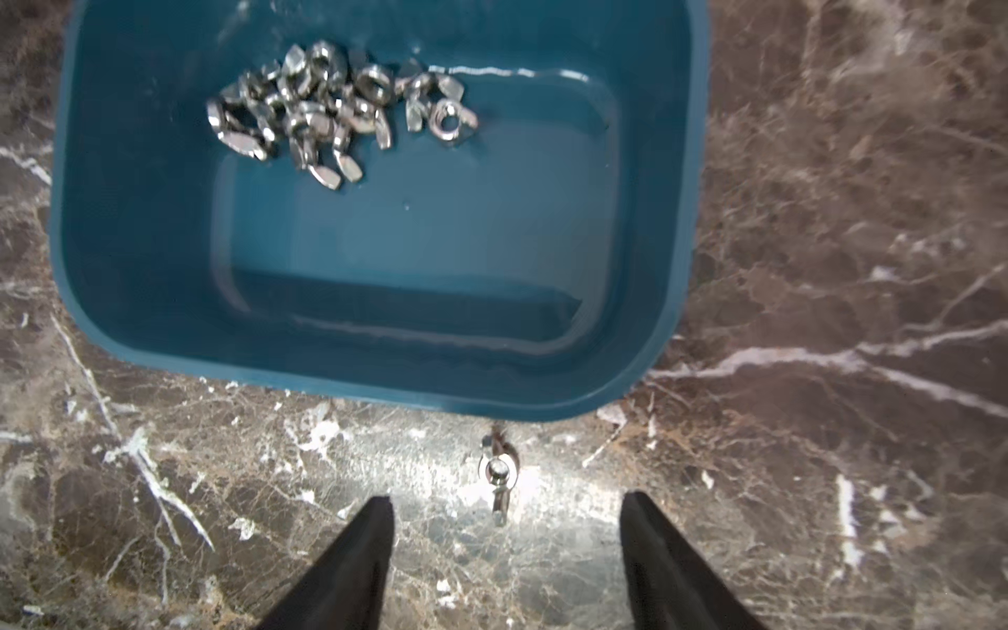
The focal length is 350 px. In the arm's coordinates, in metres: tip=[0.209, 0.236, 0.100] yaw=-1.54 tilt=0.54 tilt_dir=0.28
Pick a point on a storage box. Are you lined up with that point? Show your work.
Storage box: pixel (670, 274)
Going straight down, the gripper lands at: (527, 432)
Gap right in the image ≈ 0.051 m
Gap up in the image ≈ 0.064 m
Image right, in the arm's axes = (cos(yaw), sin(yaw)) = (cos(-1.54), sin(-1.54)) = (0.031, -1.000)
Image up, in the arm's axes = (-sin(yaw), cos(yaw)) = (1.000, 0.031)
Move = gap right * image right + gap up * image up = 0.051 * (0.031, -1.000) + 0.064 * (1.000, 0.031) = (0.066, -0.049) m
Goal = tip + move = (0.209, 0.236) + (0.066, -0.049) = (0.275, 0.187) m
Distance to move = sqrt(0.066^2 + (-0.049)^2) = 0.082 m
Lined up (within 0.02 m)? 0.082 >= 0.02, so no
